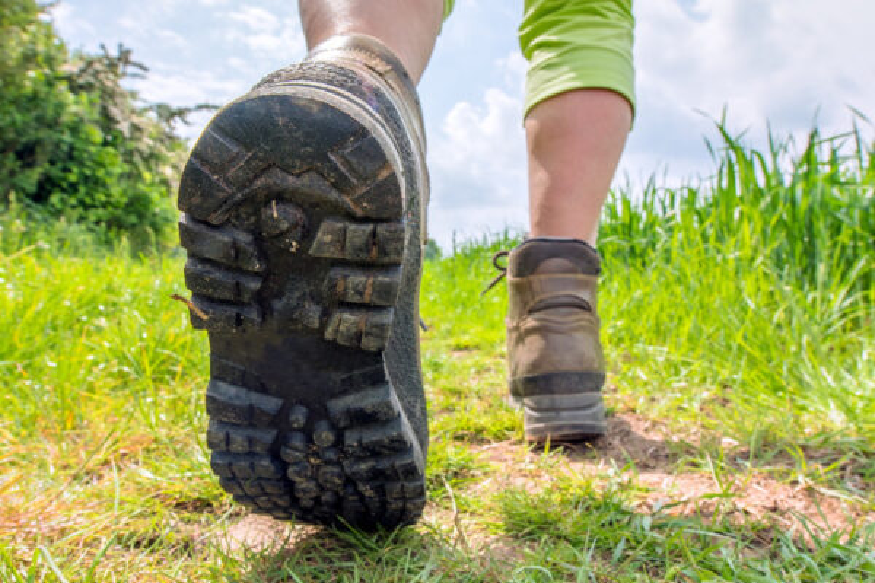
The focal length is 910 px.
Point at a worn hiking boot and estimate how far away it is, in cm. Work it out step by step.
Position in the image: (315, 286)
Edges: (311, 54), (315, 522)
Size in the image = √((315 − 311)² + (522 − 54)²) = 468 px
Real size ≈ 25.7 cm
Depth = focal length × real size / size in the image = 910 × 25.7 / 468 = 50.0 cm
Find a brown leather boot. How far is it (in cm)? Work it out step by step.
Position in the image: (556, 338)
Edges: (549, 239), (562, 440)
Size in the image = √((562 − 549)² + (440 − 239)²) = 201 px
Real size ≈ 16.5 cm
Depth = focal length × real size / size in the image = 910 × 16.5 / 201 = 74.7 cm
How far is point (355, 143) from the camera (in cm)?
47.4
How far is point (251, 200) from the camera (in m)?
0.484
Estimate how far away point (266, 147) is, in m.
0.477
